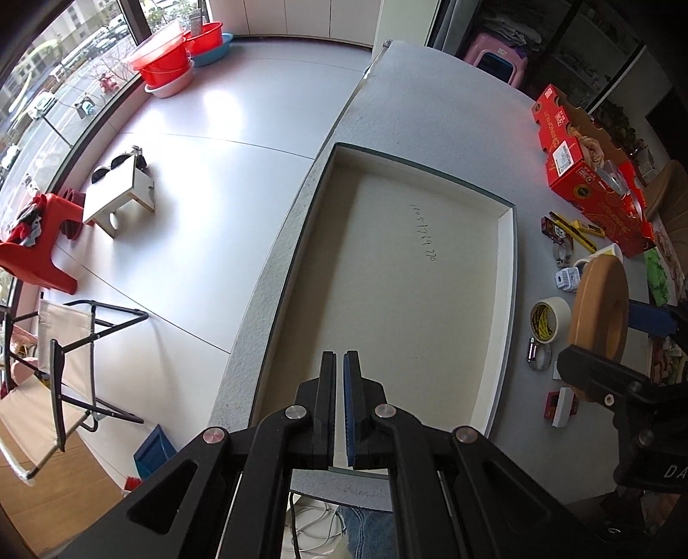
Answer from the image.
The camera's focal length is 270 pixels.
the point at (335, 324) camera distance	221 millimetres
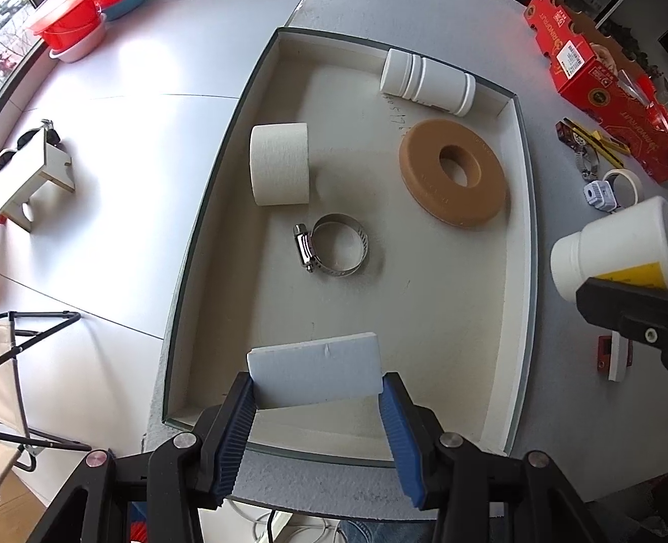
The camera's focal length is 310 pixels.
the point at (307, 219) camera distance	184 millimetres
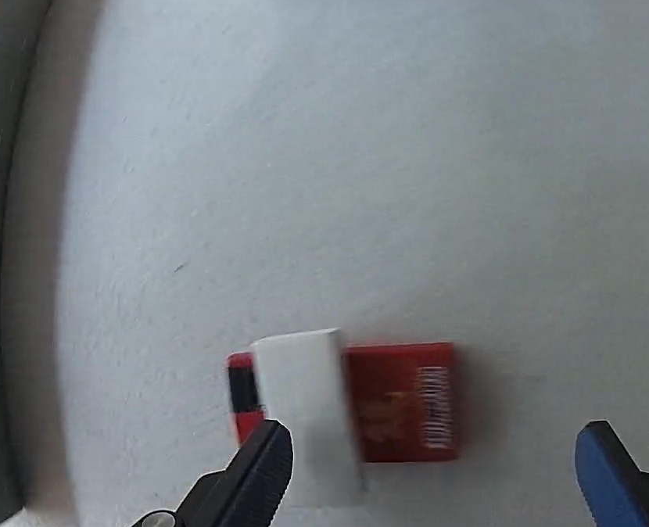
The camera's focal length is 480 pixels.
the point at (615, 390) camera distance	124 millimetres
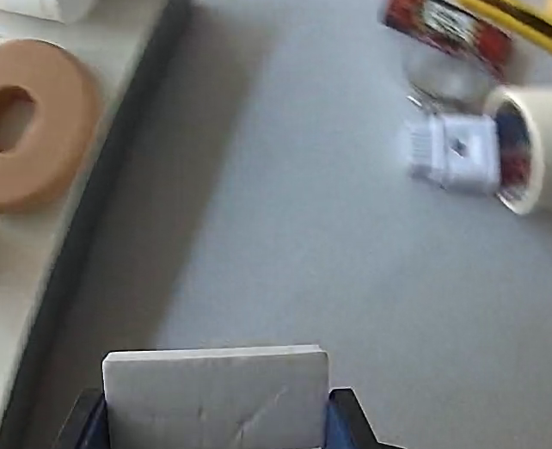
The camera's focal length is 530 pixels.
the point at (79, 353) camera distance	216 millimetres
